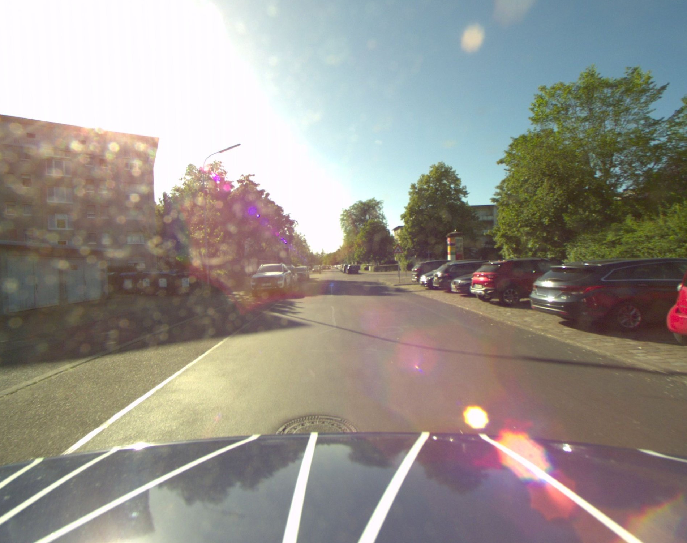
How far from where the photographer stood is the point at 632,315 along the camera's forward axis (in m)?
7.14

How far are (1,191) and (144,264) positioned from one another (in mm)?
13575

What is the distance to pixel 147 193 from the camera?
3442cm

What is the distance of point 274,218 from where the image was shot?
122 feet

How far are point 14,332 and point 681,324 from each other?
51.1 ft

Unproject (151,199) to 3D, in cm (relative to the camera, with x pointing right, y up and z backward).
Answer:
(-2147, 797, -3471)

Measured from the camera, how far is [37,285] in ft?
42.4

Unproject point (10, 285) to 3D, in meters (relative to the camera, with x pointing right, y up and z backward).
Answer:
(-13.13, -0.53, -11.78)

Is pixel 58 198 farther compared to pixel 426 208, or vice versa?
pixel 426 208

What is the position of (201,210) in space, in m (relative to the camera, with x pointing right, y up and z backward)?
(-10.47, 4.46, -23.03)

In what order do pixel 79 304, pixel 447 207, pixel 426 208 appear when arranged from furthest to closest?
pixel 426 208, pixel 447 207, pixel 79 304

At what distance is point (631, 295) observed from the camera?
23.4ft

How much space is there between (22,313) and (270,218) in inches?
1022

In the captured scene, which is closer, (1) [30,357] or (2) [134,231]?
(1) [30,357]

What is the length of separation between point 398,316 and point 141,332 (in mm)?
7719

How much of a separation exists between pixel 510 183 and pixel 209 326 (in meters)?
21.7

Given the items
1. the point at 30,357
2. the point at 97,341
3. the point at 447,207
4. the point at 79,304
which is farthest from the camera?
the point at 447,207

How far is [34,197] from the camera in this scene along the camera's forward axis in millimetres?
29020

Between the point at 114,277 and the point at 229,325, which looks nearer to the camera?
the point at 229,325

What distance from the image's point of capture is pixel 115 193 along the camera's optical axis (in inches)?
1315

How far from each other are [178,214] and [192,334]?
59.1 feet

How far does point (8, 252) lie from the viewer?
11.7 metres

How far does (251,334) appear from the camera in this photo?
8.12m
